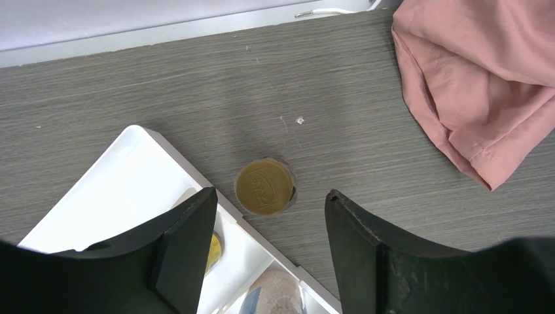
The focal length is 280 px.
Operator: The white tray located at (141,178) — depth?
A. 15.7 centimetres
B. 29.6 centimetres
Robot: B
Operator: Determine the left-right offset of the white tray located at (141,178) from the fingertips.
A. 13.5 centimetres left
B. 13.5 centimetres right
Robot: A
